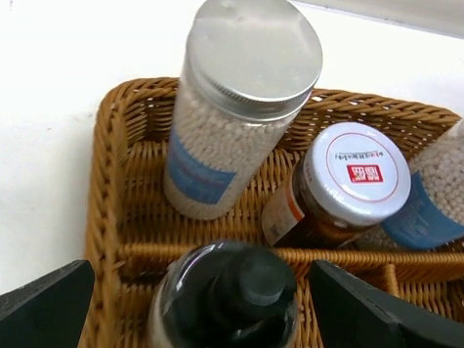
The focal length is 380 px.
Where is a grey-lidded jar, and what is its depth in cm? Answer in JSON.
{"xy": [254, 56], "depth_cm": 15.3}
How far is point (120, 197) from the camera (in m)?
0.258
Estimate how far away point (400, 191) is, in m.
0.212
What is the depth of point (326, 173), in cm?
20.6
